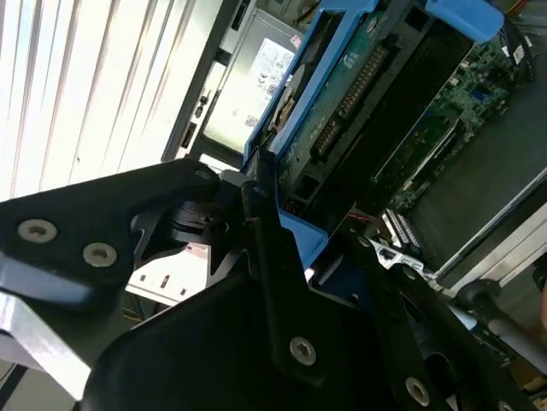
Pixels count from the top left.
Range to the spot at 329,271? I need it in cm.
12.8 cm
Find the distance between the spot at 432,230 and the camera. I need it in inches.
17.7 in
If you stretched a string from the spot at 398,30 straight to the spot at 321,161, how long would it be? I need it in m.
0.049 m
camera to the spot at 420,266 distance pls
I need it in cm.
38.3 cm
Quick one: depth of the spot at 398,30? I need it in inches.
4.2 in
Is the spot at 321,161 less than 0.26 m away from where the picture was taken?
yes
